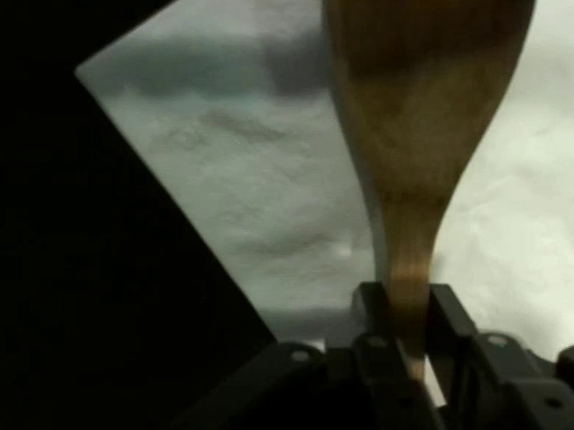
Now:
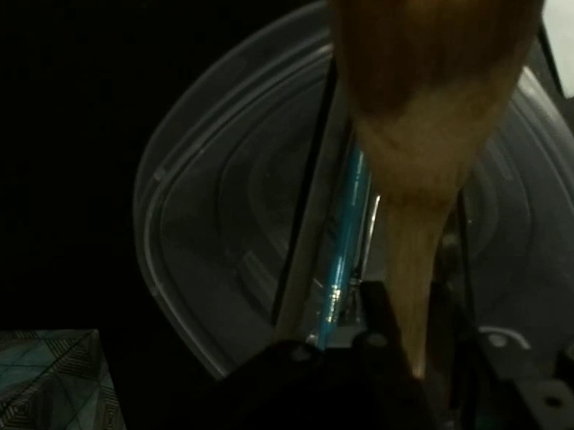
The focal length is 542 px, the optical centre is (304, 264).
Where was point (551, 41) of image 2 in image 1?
hidden
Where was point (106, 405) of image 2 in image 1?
out of view
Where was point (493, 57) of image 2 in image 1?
moved
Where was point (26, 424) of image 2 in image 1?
out of view
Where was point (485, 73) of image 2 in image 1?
moved
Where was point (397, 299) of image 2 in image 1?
on the gripper
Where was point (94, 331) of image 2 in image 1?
out of view
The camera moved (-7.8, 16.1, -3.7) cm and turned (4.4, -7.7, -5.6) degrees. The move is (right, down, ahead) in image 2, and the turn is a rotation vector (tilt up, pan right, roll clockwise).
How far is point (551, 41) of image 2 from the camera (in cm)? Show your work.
In image 1: hidden, so can't triangulate
Depth ≈ 23.3 cm
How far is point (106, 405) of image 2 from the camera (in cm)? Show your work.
In image 1: out of view, so can't triangulate
Depth ≈ 32.9 cm
